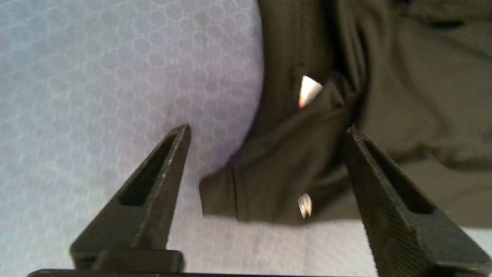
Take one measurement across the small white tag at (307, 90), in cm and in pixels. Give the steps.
Physical size ≈ 1.7 cm
Edge pixels: (298, 107), (313, 80)
Size in pixels = √((313 − 298)² + (107 − 80)²) = 31 px
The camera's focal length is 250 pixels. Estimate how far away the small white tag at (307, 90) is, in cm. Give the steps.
Distance from the camera = focal length × physical size ÷ size in pixels = 250 × 1.7 ÷ 31 = 13.7 cm
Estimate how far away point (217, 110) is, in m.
0.13
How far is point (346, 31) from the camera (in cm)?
13.2
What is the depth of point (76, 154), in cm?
11.7
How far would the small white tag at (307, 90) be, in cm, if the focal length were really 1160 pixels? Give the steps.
Distance from the camera = focal length × physical size ÷ size in pixels = 1160 × 1.7 ÷ 31 = 63.6 cm
